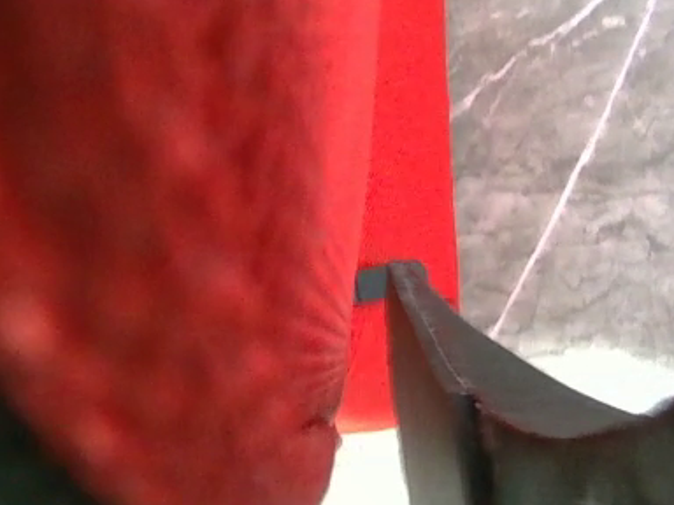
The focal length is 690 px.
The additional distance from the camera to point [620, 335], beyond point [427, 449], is 15.9 centimeters.
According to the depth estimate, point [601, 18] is 27.0 centimeters from the camera.
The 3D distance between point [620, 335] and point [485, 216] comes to 7.0 centimeters.
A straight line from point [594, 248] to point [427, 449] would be 19.0 centimeters long.
